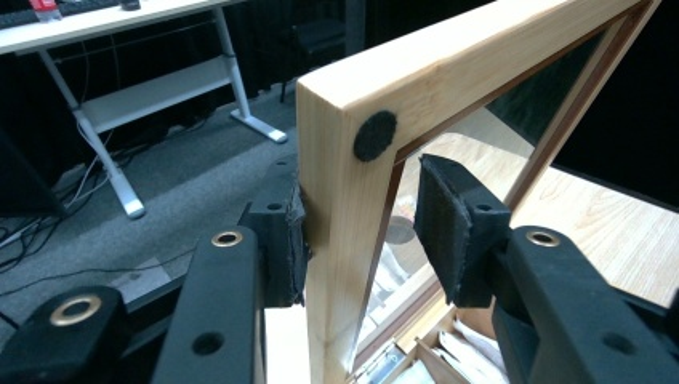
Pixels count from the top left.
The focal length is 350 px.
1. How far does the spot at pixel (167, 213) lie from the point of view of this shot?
1.50 meters or so.
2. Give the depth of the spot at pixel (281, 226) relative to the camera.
Roughly 0.08 meters from the viewpoint.
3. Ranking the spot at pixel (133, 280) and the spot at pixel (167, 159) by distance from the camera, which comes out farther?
That's the spot at pixel (167, 159).
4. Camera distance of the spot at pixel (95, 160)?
The depth is 1.71 meters.
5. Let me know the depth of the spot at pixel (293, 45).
Around 1.87 meters.
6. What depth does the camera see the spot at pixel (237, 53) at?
The depth is 2.10 meters.
